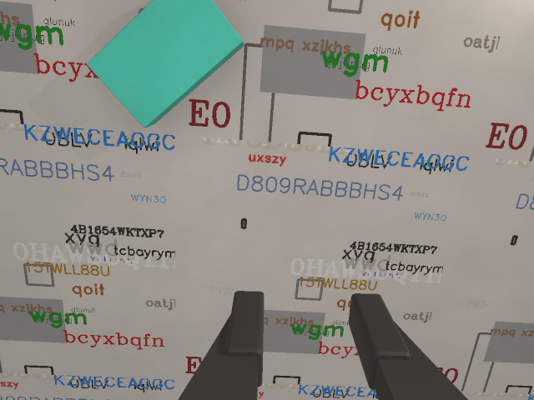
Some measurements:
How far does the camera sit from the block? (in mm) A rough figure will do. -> 225 mm
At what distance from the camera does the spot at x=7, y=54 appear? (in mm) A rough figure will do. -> 247 mm
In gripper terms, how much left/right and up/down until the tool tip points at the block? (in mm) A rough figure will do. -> 73 mm left / 63 mm up
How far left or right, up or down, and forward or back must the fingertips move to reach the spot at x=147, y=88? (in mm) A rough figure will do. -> 86 mm left / 44 mm up / 168 mm forward
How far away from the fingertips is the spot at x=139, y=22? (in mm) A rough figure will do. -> 207 mm
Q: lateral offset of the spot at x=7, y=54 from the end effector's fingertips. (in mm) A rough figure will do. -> 186 mm left
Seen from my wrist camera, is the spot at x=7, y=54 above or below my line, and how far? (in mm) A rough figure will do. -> 65 mm up
